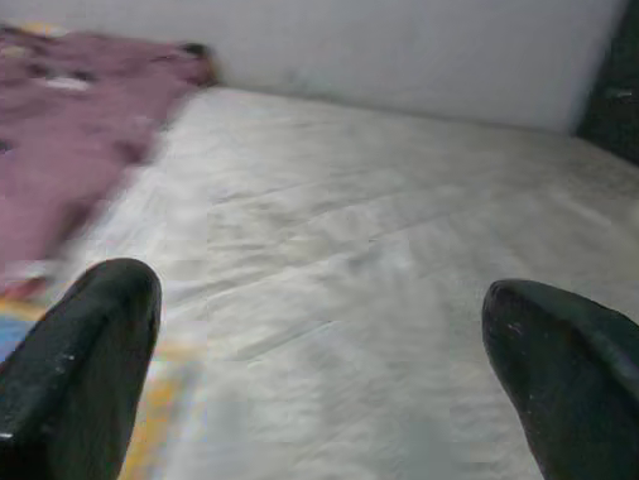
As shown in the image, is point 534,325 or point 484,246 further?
point 484,246

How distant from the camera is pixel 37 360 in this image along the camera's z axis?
2.39 inches

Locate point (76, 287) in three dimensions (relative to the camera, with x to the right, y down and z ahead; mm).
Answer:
(-41, 8, 84)

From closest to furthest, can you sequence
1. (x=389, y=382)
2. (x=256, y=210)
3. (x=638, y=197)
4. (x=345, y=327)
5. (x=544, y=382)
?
1. (x=544, y=382)
2. (x=389, y=382)
3. (x=345, y=327)
4. (x=256, y=210)
5. (x=638, y=197)

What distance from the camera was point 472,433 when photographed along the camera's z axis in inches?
14.73

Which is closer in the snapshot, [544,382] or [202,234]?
[544,382]

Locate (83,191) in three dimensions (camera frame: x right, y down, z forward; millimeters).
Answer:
(-276, -57, 587)

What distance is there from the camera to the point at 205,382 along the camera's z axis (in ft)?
1.234

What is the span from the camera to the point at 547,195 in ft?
3.128

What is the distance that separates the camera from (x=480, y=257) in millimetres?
660

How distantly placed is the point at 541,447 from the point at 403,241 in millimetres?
587

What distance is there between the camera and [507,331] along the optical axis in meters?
0.095

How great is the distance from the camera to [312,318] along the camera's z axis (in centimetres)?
47.4

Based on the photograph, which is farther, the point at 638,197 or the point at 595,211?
the point at 638,197

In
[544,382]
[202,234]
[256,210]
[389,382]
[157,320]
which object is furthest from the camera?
[256,210]

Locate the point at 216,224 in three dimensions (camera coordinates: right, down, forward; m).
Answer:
(-0.127, -0.019, 0.625)

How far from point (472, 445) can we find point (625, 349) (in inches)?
12.97

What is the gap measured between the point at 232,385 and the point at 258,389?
0.063 feet

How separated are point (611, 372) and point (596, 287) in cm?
64.9

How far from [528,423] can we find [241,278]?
0.446 metres

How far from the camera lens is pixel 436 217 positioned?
2.490 feet

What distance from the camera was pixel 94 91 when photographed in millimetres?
1018

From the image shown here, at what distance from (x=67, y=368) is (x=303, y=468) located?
0.961 ft
